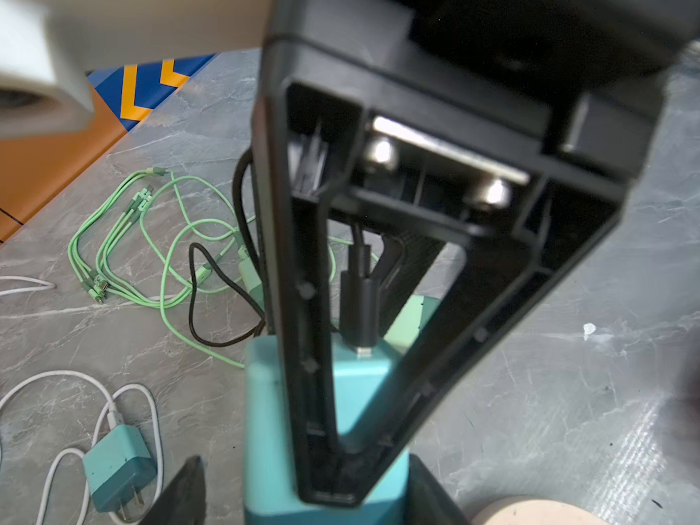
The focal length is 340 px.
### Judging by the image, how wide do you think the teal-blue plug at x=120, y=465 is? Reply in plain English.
53 mm, roughly.

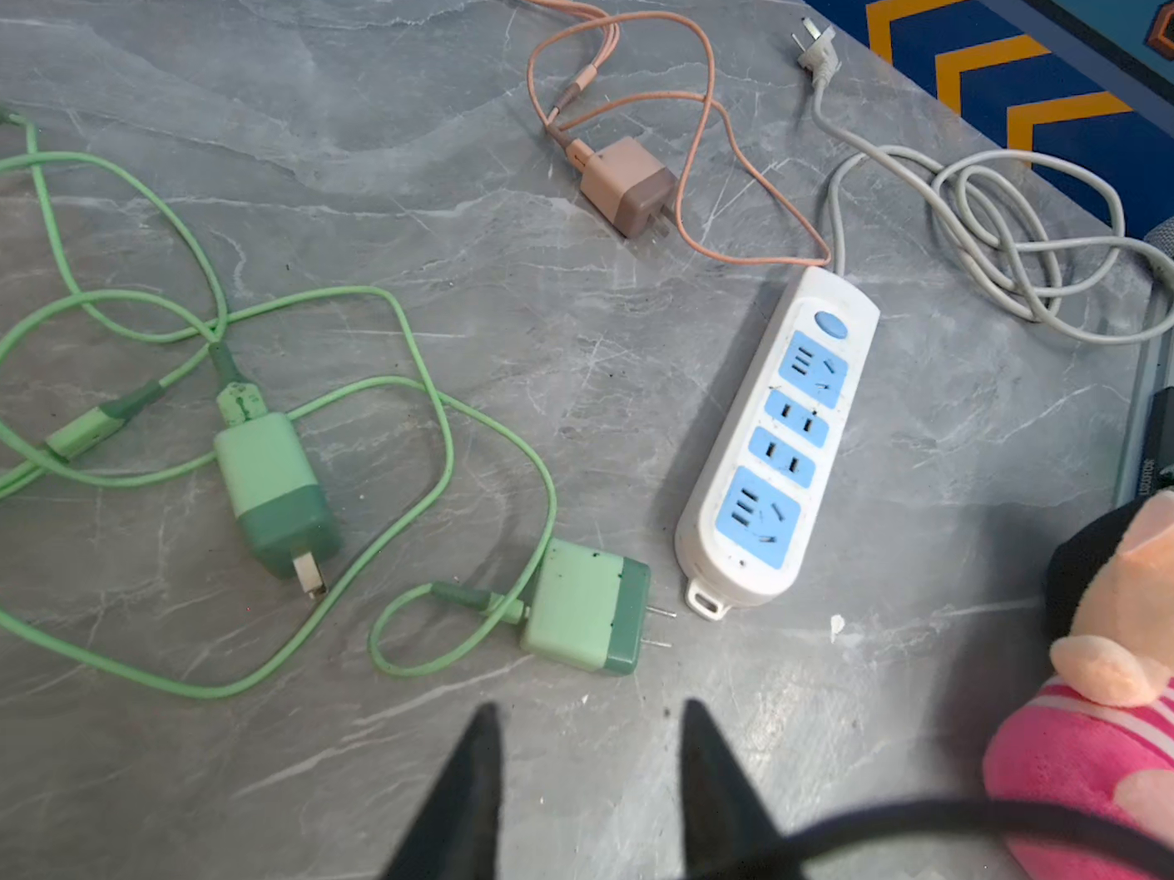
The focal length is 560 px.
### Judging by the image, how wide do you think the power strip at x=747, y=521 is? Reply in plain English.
55 mm, roughly.

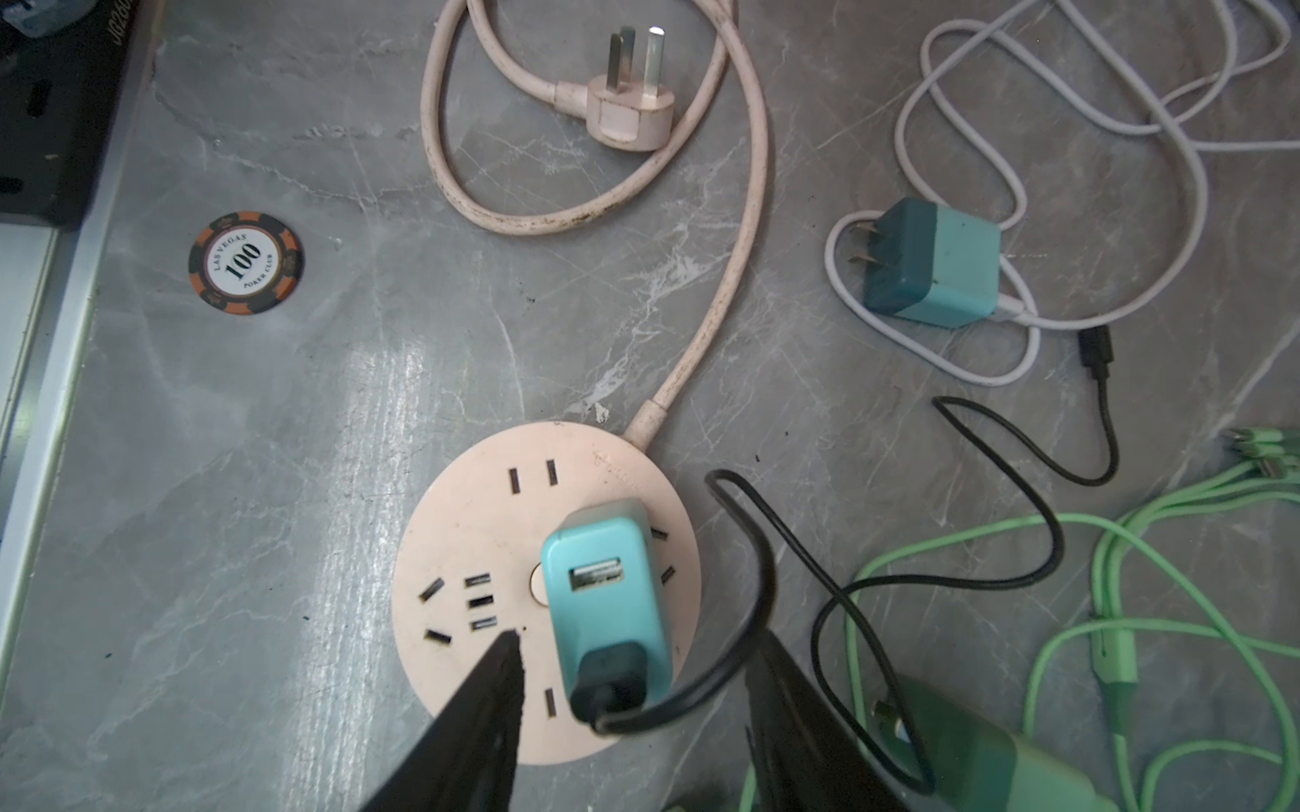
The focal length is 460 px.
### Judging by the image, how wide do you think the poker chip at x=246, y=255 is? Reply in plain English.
42 mm, roughly.

